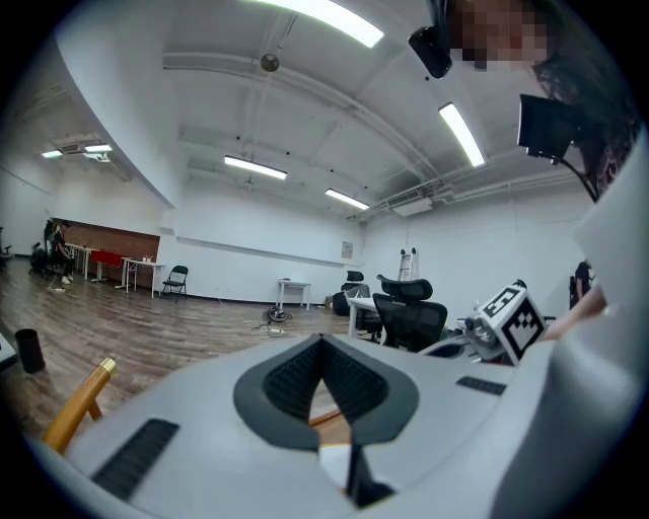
Behind the spot at pixel (232, 163), at a greater camera distance, sits the spot at pixel (403, 279), by 1.49 m.
Behind the spot at pixel (370, 171), at a greater camera distance, sits the spot at pixel (321, 198), by 1.14 m.
Behind the spot at pixel (298, 122), at a greater camera distance, sits the spot at pixel (197, 236), by 1.06 m.
The spot at pixel (361, 197) sits 4.18 m from the camera.
Measured point to point, the spot at pixel (370, 171) and the spot at pixel (298, 122) are 1.90 m apart.
As the crow flies, the spot at pixel (197, 236) to the spot at pixel (403, 279) is 5.40 m.
